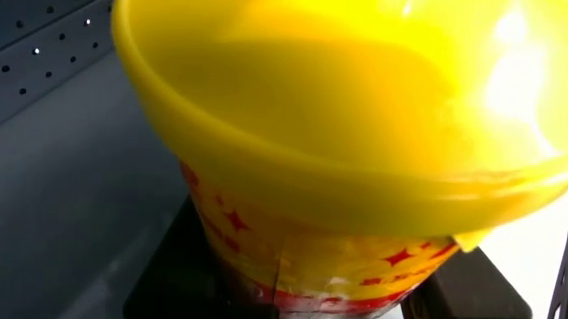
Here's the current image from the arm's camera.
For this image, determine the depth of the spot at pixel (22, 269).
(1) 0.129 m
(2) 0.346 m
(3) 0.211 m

3

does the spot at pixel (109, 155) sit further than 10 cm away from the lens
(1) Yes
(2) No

1

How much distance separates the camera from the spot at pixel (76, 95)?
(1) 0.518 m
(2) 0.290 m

2

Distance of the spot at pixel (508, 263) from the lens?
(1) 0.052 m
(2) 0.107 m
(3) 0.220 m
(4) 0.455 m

4

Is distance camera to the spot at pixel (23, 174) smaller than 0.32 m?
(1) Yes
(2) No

1

